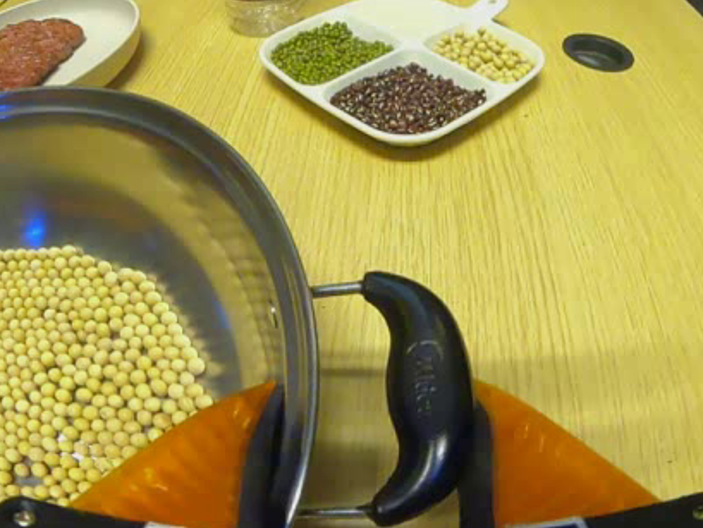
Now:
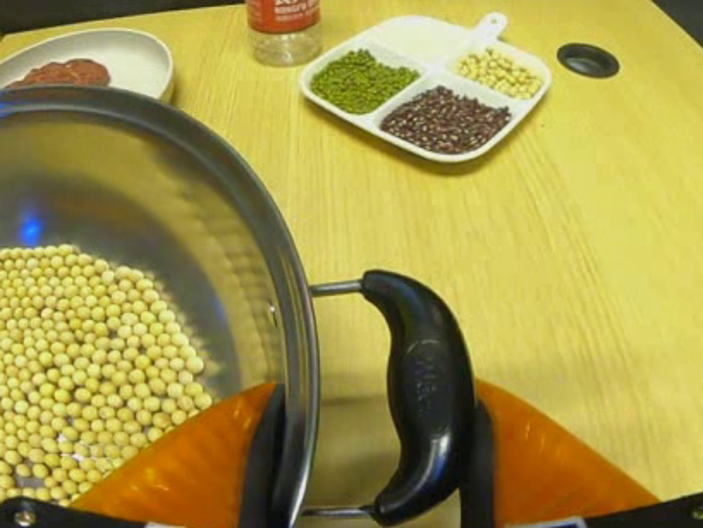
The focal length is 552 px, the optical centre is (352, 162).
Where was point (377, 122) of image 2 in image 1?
[328, 95]
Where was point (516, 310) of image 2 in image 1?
hidden
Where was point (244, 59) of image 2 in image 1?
[221, 28]
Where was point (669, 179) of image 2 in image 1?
[670, 187]
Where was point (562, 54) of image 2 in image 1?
[569, 44]
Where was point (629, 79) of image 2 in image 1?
[643, 77]
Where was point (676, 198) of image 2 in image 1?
[674, 209]
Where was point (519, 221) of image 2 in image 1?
[469, 217]
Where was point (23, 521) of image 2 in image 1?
on the gripper
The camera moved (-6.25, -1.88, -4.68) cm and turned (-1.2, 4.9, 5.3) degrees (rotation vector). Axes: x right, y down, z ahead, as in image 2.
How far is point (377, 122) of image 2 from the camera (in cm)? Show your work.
Match in image 1: (328, 95)
Lens distortion: too large to triangulate
Depth by eye ~ 36.8 cm
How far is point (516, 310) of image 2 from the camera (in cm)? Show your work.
Match in image 1: hidden, so can't triangulate
Depth by eye ~ 26.8 cm
